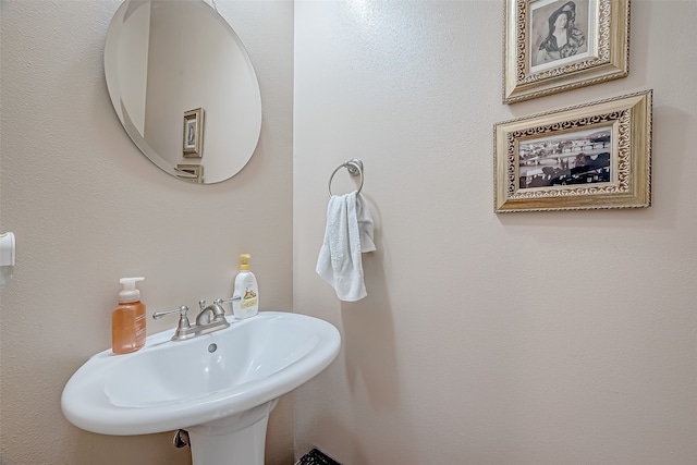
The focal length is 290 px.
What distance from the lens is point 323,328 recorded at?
2.87ft

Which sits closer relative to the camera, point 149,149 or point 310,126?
point 149,149

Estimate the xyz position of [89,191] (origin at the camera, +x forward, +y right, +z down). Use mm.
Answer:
(735, -650, -104)

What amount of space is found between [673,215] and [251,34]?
1318 mm

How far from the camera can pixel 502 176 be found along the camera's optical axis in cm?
76

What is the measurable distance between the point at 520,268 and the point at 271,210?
0.85 m

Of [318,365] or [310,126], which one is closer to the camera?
[318,365]

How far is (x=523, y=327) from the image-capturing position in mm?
754

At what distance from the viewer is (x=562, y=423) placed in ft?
2.33

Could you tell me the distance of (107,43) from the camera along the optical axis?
752 mm

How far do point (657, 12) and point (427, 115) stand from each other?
0.50 metres

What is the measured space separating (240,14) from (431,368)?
1.36 meters

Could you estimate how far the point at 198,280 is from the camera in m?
0.93

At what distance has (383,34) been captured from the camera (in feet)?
3.18

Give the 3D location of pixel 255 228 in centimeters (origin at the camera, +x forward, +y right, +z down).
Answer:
(108, -34, -2)

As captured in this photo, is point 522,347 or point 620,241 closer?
point 620,241

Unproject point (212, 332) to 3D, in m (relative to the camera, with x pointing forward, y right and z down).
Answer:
(0.87, -0.40, 0.30)

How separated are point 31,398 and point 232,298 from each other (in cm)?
48

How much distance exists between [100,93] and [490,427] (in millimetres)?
1361

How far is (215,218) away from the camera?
0.97 metres

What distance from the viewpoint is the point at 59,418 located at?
0.70m
